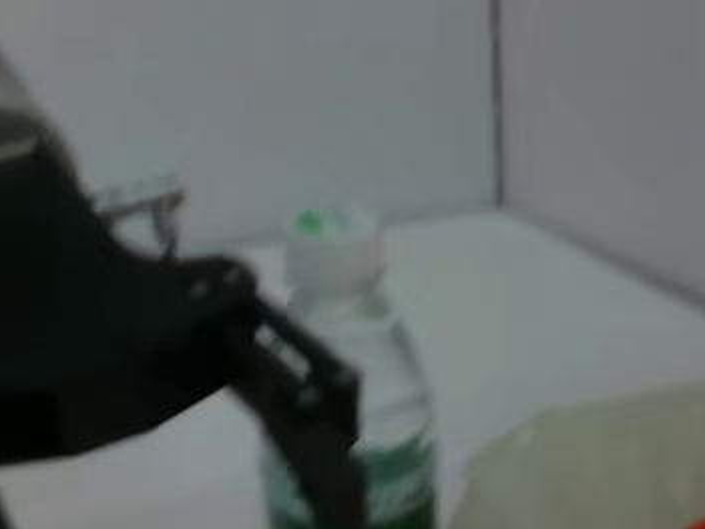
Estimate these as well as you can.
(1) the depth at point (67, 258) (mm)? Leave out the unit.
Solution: 311
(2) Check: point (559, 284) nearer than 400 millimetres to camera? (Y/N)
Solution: N
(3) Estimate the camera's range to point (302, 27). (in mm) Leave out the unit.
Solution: 874
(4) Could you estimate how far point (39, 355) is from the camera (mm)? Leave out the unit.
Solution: 306
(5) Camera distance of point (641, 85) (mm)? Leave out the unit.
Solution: 786
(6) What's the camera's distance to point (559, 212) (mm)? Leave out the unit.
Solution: 909
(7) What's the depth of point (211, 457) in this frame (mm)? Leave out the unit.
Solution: 603
